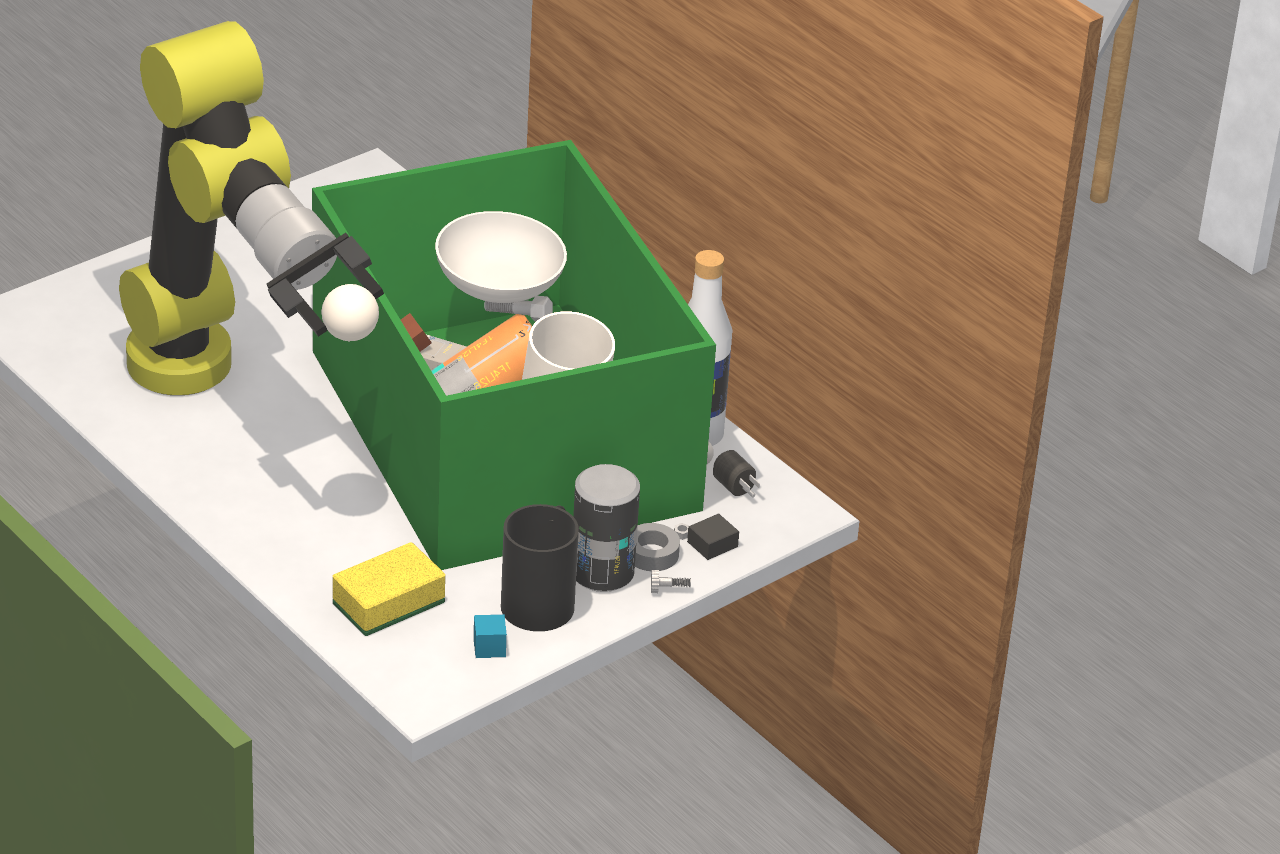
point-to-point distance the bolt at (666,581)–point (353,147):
6.7 feet
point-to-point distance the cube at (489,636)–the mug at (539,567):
0.3 feet
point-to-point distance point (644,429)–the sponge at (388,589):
1.0 feet
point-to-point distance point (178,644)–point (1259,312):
5.7 feet
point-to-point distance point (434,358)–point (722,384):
1.0 feet
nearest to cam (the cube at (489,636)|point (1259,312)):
the cube at (489,636)
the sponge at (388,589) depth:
12.1 feet
